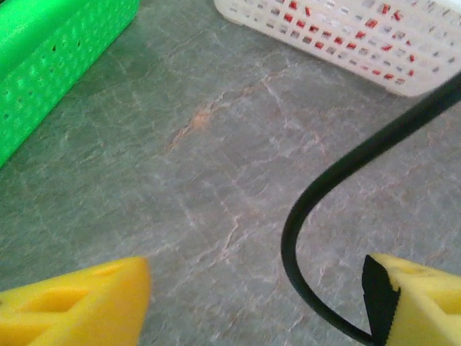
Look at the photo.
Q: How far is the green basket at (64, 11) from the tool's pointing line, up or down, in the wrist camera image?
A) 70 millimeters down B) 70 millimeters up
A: B
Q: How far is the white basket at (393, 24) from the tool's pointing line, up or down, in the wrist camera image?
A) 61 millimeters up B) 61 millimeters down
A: A
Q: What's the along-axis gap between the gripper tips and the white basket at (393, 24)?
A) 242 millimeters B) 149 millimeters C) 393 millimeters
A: B
